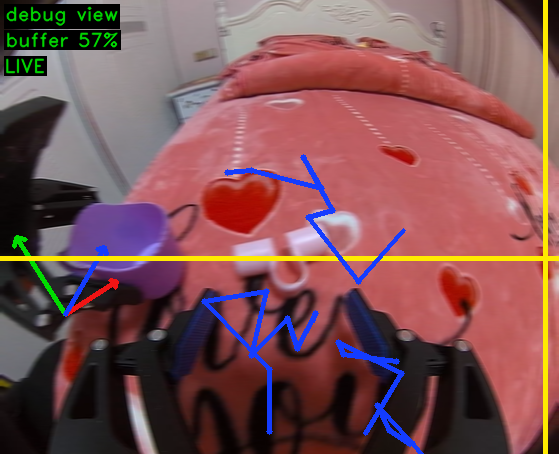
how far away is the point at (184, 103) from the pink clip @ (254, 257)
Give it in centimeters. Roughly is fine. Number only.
152
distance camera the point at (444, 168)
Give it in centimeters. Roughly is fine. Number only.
24
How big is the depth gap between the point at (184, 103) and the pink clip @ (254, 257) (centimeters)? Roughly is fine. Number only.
103
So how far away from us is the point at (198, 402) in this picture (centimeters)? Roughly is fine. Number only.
10
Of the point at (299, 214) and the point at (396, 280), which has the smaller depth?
point at (396, 280)
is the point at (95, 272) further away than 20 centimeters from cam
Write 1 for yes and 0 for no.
0
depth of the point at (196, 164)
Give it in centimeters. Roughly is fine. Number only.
27
